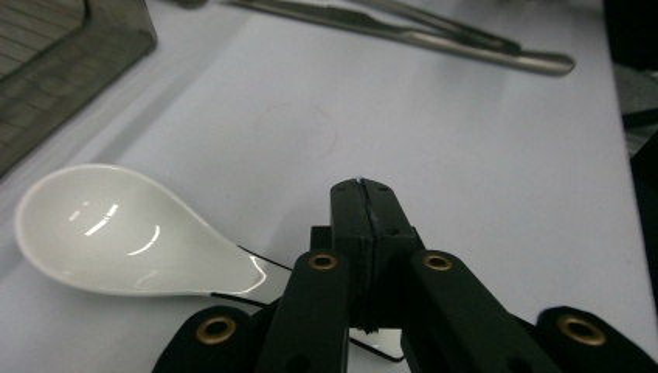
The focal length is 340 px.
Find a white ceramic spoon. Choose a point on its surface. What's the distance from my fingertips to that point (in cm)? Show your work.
Where the fingertips would meet: pixel (359, 205), depth ≈ 11.2 cm
White ceramic spoon: pixel (117, 233), depth ≈ 12.3 cm
Ahead = object depth − fingertip depth = 12.3 − 11.2 = 1.1 cm
Right of the fingertips ≈ -8.8 cm
Down from the fingertips ≈ 1.1 cm
Distance = √(ahead² + right² + down²) = √(1.1² + (-8.8)² + 1.1²) = 8.9 cm
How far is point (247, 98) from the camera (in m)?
0.17
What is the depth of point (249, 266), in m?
0.13
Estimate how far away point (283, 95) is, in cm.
17.5
